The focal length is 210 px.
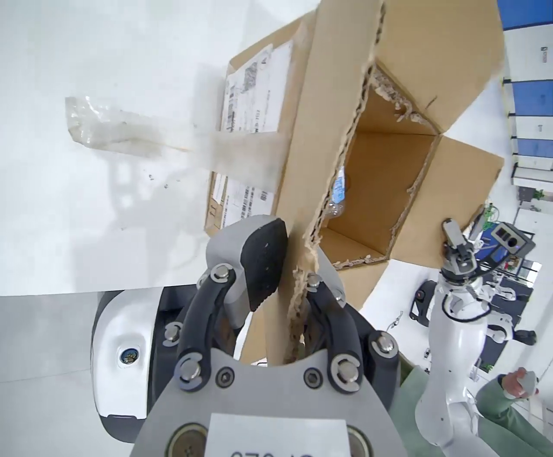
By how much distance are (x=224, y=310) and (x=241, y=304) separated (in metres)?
0.010

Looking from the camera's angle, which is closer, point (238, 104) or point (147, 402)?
point (238, 104)

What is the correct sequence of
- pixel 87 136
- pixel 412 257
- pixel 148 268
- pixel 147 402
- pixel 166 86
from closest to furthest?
pixel 87 136, pixel 166 86, pixel 148 268, pixel 412 257, pixel 147 402

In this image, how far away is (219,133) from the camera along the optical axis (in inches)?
11.35

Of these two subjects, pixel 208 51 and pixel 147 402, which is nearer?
pixel 208 51

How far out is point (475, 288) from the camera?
0.410m

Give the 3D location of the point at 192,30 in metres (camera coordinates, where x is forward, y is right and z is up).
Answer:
(0.244, -0.097, 0.256)

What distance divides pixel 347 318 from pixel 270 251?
0.048 m

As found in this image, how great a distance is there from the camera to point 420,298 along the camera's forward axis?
327.3 centimetres

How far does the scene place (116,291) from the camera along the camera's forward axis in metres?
0.626

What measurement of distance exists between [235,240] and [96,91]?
262 mm

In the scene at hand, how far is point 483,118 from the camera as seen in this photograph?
9.530 feet

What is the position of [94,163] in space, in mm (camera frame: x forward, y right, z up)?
(229, -202, 81)

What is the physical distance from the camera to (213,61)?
0.269m

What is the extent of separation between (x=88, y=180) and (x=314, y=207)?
0.893 feet

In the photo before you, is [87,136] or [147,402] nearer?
[87,136]

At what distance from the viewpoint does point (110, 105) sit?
222 millimetres

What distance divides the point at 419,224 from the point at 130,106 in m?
0.460

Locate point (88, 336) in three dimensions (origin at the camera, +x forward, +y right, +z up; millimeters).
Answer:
(837, -776, -439)

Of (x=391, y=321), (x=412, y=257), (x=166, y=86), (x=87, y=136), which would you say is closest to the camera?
(x=87, y=136)

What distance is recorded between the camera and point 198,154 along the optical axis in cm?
29.4

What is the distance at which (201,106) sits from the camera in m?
0.278

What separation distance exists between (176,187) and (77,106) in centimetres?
13.4
